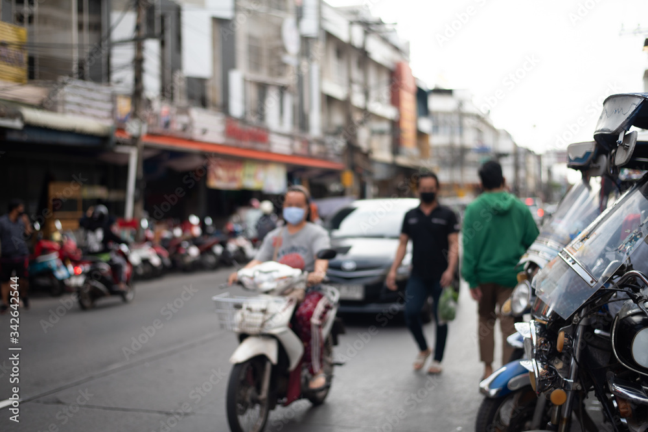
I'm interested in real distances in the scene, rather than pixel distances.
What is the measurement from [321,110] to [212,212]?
1225 cm

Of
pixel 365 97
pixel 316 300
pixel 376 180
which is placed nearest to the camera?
pixel 316 300

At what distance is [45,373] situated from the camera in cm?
586

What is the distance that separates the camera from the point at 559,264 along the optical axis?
8.91 ft

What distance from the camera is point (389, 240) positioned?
28.5 feet

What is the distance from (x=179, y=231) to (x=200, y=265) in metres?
1.09

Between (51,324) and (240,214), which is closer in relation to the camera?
(51,324)

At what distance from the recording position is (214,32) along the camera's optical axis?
75.9ft

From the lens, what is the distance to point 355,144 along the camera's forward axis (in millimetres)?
33531

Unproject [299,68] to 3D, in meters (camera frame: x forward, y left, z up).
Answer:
(30.02, 1.25, 7.35)

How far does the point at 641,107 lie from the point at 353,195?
2938cm

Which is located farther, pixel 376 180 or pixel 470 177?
pixel 470 177

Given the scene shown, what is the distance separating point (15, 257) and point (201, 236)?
7.54 metres

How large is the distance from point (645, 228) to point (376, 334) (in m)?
5.39

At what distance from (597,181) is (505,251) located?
105 cm

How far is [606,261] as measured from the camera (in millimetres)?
2463

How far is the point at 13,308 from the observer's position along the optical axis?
9.12m

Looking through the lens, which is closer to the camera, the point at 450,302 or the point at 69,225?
the point at 450,302

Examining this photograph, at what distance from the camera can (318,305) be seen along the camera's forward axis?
4379 millimetres

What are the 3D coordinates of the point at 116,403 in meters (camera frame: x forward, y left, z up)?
(4.89, 1.69, -1.53)

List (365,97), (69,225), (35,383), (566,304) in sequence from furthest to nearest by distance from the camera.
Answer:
(365,97) → (69,225) → (35,383) → (566,304)

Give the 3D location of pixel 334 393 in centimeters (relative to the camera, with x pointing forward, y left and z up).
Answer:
(517, -9, -153)

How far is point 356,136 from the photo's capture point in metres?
34.5
